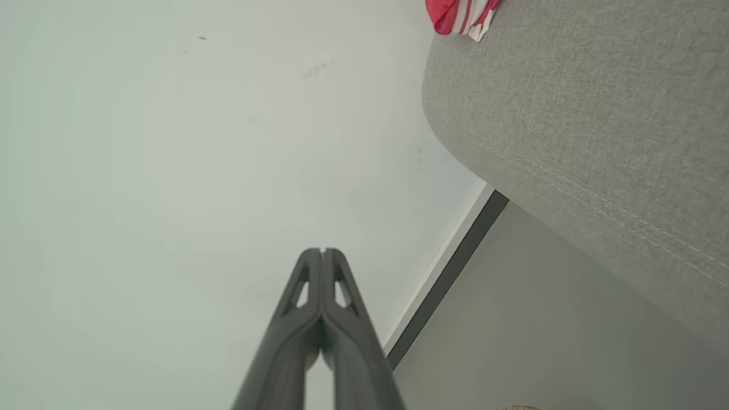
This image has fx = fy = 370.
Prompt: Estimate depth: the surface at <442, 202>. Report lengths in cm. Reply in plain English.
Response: The surface at <442, 202> lies at roughly 70.8 cm from the camera.

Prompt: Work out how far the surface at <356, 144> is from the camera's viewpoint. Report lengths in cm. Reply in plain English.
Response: The z-distance from the camera to the surface at <356, 144> is 62.7 cm.

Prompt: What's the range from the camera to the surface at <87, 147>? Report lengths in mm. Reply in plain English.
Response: The distance from the camera to the surface at <87, 147> is 529 mm.

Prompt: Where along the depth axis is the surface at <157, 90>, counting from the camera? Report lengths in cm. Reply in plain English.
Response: The surface at <157, 90> lies at roughly 52.4 cm from the camera.

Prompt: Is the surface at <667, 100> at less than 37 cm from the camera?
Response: yes

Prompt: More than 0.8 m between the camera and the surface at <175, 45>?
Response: no

